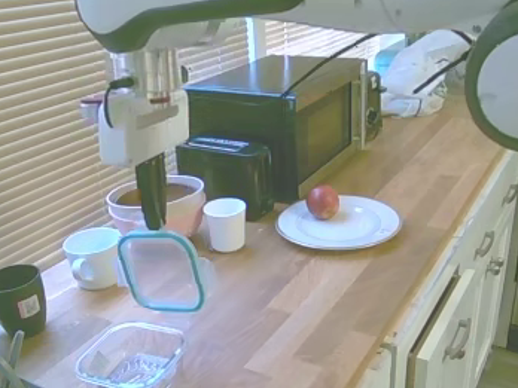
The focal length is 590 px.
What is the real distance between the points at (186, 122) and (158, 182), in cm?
11.2
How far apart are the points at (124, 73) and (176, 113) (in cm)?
11.7
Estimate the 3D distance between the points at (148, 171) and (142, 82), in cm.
11.3
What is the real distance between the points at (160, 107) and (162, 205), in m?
0.128
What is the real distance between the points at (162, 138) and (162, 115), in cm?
3.1
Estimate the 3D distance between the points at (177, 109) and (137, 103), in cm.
12.7
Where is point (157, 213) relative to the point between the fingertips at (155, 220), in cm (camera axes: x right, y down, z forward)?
0.5, -0.9, -1.5
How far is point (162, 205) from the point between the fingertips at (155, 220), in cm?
2.4
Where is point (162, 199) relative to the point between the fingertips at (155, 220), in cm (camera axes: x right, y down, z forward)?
1.1, -2.7, -0.9
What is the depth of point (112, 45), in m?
0.571
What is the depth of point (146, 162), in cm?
73.3
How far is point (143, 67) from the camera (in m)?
0.679
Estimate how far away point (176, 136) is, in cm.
79.0
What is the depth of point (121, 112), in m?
0.646
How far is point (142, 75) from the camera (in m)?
0.681
